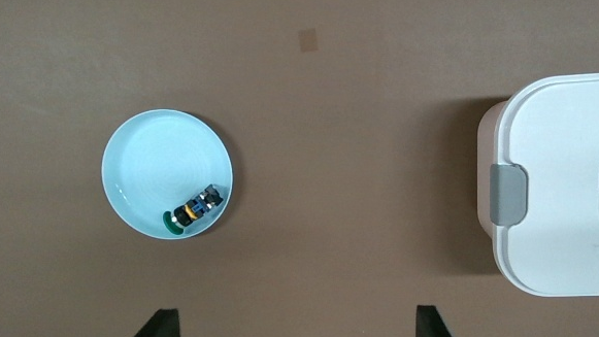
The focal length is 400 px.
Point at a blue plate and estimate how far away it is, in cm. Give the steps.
Position in the image: (163, 155)
Edges: (102, 174), (232, 174)
Size in the image = 232 − 102 = 130 px
Physical size ≈ 18.7 cm
Distance = focal length × physical size ÷ size in the image = 400 × 18.7 ÷ 130 = 57.5 cm
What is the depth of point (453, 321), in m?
0.60
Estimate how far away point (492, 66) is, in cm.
54.5
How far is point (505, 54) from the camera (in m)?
0.54
